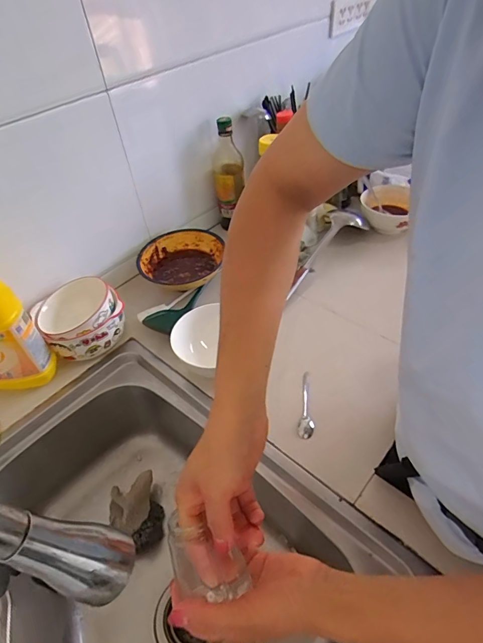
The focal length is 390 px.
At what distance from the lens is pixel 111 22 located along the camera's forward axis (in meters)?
1.274

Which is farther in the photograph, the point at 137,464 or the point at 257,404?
the point at 137,464

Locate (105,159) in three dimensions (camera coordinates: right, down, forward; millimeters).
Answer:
(-276, -329, 791)

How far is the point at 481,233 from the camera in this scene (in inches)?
8.50

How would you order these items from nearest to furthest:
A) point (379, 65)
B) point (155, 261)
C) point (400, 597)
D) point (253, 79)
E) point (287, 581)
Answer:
point (379, 65) < point (400, 597) < point (287, 581) < point (155, 261) < point (253, 79)

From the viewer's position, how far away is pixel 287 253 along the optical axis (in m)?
0.354

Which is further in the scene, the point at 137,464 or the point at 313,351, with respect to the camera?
the point at 137,464

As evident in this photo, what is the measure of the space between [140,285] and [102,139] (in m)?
0.296

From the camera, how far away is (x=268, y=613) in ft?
1.011

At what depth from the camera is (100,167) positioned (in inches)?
31.38

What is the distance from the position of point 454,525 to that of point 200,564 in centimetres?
25.5

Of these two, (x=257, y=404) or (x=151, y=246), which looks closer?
(x=257, y=404)

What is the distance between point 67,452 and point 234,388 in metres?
0.471

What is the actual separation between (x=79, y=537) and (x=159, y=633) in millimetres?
440

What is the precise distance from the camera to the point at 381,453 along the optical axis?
1.744 ft

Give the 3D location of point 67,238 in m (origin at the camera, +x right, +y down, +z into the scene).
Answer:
(-0.388, -0.184, 0.869)

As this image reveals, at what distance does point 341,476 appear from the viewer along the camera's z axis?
518 mm

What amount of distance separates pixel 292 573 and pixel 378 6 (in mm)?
425

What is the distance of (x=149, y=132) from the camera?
0.789m

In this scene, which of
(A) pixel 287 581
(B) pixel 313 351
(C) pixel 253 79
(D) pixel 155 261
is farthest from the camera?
(C) pixel 253 79

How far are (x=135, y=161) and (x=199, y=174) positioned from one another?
169mm

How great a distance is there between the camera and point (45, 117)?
23.83 inches

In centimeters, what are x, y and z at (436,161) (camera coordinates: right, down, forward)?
(11.5, -9.5, 23.0)
